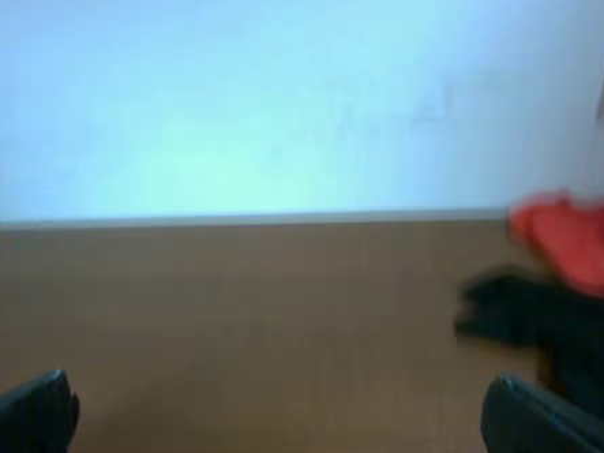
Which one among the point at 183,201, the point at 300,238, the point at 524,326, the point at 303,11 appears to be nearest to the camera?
the point at 524,326

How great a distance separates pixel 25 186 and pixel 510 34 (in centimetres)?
71.7

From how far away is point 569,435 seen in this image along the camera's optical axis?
7.0 centimetres

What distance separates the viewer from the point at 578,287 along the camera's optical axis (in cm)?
47.8

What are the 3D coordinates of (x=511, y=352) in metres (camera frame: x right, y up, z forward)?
(0.188, -0.113, 0.403)

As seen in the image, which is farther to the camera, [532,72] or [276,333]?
[532,72]

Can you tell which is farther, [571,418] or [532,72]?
[532,72]

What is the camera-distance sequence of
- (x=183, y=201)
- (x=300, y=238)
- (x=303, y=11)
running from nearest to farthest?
(x=303, y=11) → (x=300, y=238) → (x=183, y=201)

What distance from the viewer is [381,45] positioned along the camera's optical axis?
559 mm

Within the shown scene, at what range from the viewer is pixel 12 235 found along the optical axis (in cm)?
67.1

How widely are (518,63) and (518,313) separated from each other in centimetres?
32.1

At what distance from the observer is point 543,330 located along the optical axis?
397 millimetres

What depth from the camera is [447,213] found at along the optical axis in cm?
64.9

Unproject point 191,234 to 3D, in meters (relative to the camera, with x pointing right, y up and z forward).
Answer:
(-0.161, -0.011, 0.637)

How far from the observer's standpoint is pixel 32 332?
1.509ft

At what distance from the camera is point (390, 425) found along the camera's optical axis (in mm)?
342

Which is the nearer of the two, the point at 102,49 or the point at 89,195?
the point at 102,49

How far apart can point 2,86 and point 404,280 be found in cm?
60.4

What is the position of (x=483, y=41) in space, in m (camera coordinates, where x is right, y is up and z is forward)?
(0.221, 0.226, 0.552)

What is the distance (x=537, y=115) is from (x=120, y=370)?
1.913 ft

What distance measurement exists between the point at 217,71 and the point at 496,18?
349mm

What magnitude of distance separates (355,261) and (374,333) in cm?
13.1

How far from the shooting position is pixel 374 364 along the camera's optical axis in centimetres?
39.9
